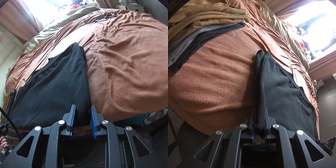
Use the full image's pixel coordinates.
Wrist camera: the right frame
What depth would a depth sensor at the camera report for the black fleece garment near <284, 90>?

Maybe 25.0 cm.

What depth would a depth sensor at the camera report for the brown blanket near <212, 77>?

Maybe 12.7 cm.

What depth would a depth sensor at the camera report for the point at <251, 132>?

Maybe 6.8 cm.

What depth would a depth sensor at the camera report for the olive duvet near <277, 26>?

Maybe 78.0 cm.

What depth would a depth sensor at the camera report for the point at <198, 92>?

Maybe 10.2 cm.

What depth would a depth sensor at the camera report for the point at <219, 139>?

Maybe 5.4 cm.

